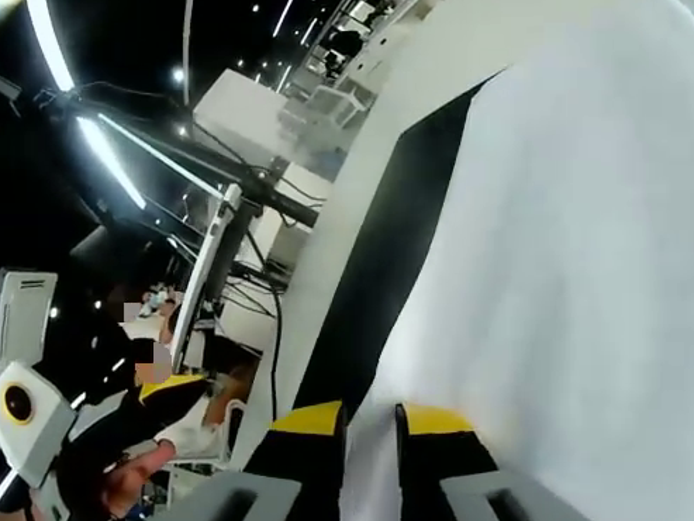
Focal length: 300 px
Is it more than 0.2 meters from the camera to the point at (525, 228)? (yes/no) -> no
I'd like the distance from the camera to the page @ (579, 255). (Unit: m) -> 0.074 meters
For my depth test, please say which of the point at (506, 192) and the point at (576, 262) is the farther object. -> the point at (506, 192)
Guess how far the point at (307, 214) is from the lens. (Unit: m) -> 0.541 meters
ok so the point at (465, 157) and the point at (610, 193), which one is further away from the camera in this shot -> the point at (465, 157)
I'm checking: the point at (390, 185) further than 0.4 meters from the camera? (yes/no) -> no
